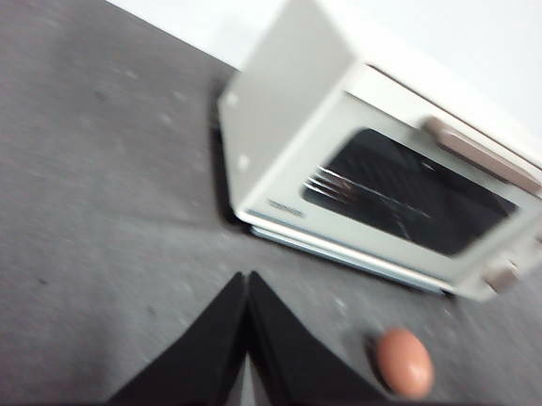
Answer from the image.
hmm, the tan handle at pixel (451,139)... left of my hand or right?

right

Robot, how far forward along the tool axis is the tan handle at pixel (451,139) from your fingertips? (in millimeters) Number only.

206

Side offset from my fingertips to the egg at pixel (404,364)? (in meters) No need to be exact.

right: 0.13

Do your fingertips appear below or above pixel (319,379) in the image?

above

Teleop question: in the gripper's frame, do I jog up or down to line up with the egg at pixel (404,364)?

down

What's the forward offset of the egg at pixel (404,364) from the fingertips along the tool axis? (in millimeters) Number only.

182

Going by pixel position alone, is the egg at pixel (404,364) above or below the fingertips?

below

